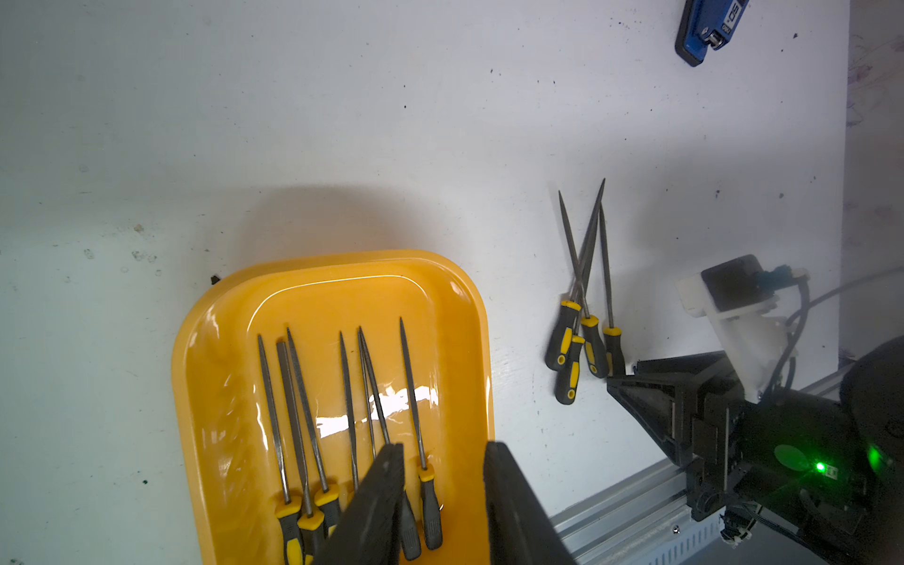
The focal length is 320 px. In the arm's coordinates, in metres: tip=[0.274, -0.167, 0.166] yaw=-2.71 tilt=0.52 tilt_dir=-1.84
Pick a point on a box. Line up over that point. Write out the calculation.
Box: pixel (196, 342)
Where the gripper would land: (374, 333)
Error right in the picture ≈ -0.093 m
Error up in the picture ≈ 0.018 m (as if seen from straight overhead; perspective puts the point's pixel below the landing spot)
Picture right, in the arm's axes = (cos(yaw), sin(yaw)) = (cos(-2.71), sin(-2.71)) = (-0.908, -0.418)
Picture up, in the arm's axes = (-sin(yaw), cos(yaw)) = (0.418, -0.908)
Move = error right × picture right + error up × picture up = -0.093 × (-0.908, -0.418) + 0.018 × (0.418, -0.908) = (0.092, 0.023) m
Target = tip + move = (0.274, -0.167) + (0.092, 0.023) = (0.366, -0.144) m
Length of the move = √(0.092² + 0.023²) = 0.095 m
Already lined up (within 0.02 m)? 0.095 ≥ 0.02, so no
